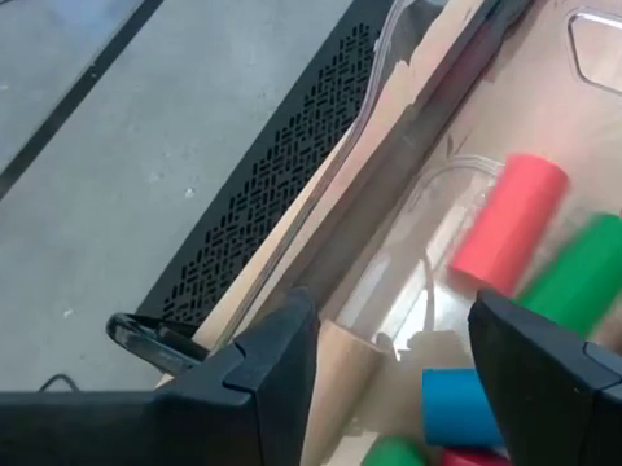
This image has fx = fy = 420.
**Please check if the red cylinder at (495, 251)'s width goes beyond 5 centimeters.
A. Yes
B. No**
B

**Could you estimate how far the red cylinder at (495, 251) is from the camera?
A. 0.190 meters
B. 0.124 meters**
A

